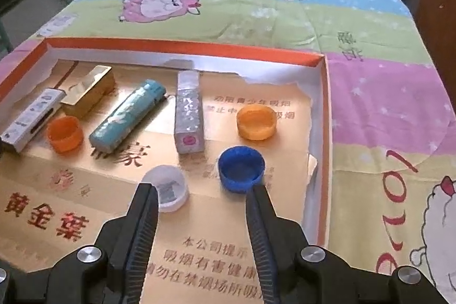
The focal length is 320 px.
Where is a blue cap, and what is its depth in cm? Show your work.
Position in the image: (240, 165)
Endpoints: (218, 169), (264, 169)
Span in the image = 264 - 218 = 46 px
Actual span ≈ 3.1 cm
Distance from the camera = focal length · actual span / span in the image = 320 · 3.1 / 46 = 21.6 cm
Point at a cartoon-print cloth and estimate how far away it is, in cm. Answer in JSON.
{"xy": [406, 195], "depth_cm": 19.4}
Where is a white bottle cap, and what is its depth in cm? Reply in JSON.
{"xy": [168, 179], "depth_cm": 20.3}
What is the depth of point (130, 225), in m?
0.092
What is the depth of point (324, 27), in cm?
36.5
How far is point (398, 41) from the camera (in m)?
0.339
